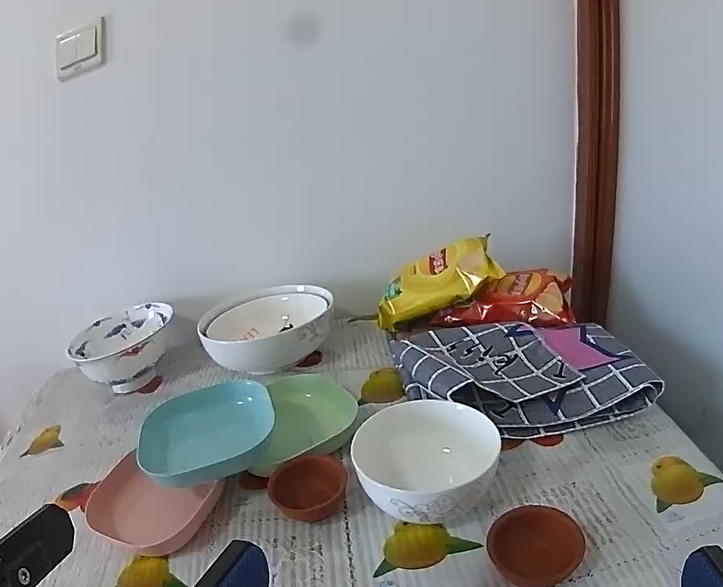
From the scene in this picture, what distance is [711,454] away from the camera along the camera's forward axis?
0.51 meters

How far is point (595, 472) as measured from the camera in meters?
0.39

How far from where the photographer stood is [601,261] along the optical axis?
76.7 cm

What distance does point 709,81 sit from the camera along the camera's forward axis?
0.47 meters

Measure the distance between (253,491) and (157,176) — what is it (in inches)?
20.63

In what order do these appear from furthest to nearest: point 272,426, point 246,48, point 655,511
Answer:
1. point 246,48
2. point 272,426
3. point 655,511

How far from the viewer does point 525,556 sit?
0.30 meters

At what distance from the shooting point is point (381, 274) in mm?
802

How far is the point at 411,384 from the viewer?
52.2cm

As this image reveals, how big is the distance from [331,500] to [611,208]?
2.116 ft

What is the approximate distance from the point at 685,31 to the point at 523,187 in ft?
1.23

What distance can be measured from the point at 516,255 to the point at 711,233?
354mm

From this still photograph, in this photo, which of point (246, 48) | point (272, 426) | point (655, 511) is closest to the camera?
point (655, 511)

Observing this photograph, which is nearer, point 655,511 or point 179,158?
point 655,511

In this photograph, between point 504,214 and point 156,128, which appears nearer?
point 156,128

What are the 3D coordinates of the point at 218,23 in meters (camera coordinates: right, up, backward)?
(-0.240, 0.423, -0.655)

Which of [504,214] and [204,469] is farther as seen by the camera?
[504,214]

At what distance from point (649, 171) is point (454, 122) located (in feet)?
1.00

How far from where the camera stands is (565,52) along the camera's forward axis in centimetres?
69.9

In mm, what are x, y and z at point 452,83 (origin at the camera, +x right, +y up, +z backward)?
(122, 335, -715)

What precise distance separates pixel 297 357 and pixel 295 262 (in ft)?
0.68

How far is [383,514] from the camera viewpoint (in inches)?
15.10

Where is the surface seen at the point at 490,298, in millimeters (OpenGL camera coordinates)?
(176, -5, -658)
